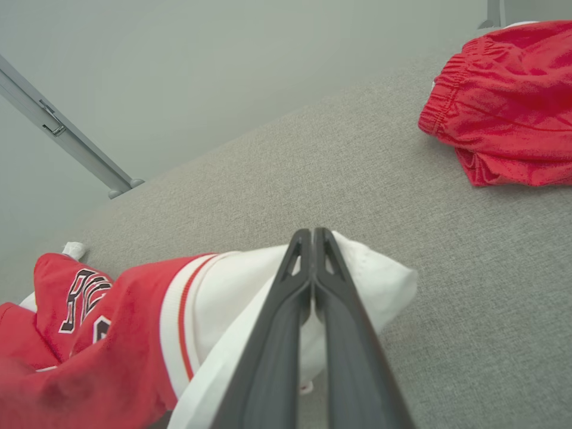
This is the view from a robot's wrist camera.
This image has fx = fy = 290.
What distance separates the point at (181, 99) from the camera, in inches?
roughly 25.5 inches

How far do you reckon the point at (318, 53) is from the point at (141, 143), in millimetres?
roughly 457 millimetres

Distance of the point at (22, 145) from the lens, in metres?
roughly 0.682 metres

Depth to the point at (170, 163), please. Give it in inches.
roughly 29.7 inches

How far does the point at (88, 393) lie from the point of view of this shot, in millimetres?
roughly 141 millimetres

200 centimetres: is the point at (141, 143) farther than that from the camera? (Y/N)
N

